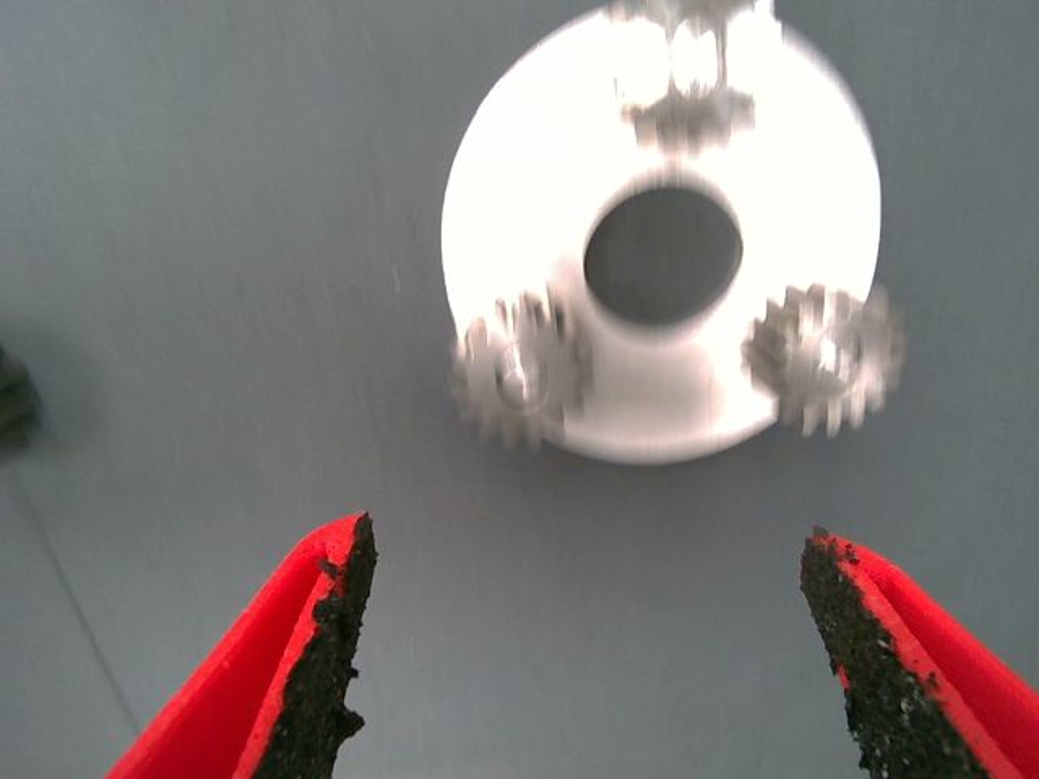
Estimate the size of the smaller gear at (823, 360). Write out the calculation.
Actual size ≈ 4.0 cm
Edges: (820, 422), (827, 289)
Size in pixels = √((827 − 820)² + (422 − 289)²) = 133 px
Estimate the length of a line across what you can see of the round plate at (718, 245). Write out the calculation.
Actual size ≈ 13.7 cm
Edges: (444, 219), (874, 261)
Size in pixels = √((874 − 444)² + (261 − 219)²) = 432 px
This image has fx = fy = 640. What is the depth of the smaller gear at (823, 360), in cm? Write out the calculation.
Distance from the camera = focal length × actual size / size in pixels = 640 × 4.0 / 133 = 19.2 cm
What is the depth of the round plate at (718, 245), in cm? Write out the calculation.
Distance from the camera = focal length × actual size / size in pixels = 640 × 13.7 / 432 = 20.3 cm
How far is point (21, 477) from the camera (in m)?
0.225
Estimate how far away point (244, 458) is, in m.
0.226
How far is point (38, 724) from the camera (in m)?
0.270
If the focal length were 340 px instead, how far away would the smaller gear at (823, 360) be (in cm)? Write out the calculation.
Distance from the camera = focal length × actual size / size in pixels = 340 × 4.0 / 133 = 10.2 cm
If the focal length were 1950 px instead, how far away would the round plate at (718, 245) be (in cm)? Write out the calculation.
Distance from the camera = focal length × actual size / size in pixels = 1950 × 13.7 / 432 = 61.8 cm
